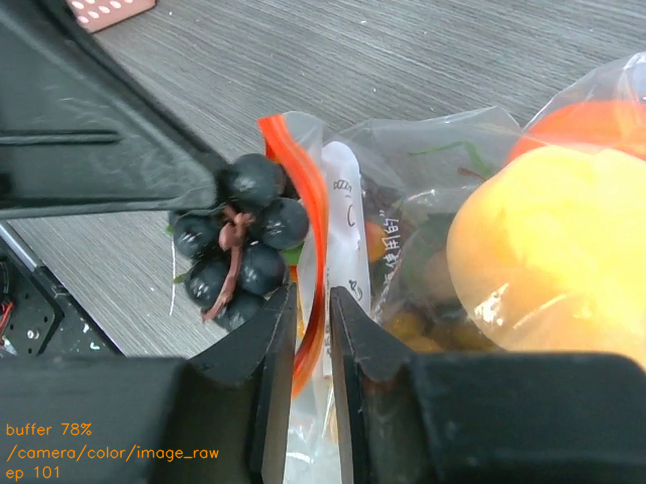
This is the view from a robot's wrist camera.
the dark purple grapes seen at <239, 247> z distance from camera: 138 mm
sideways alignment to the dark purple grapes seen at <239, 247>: left 25 mm
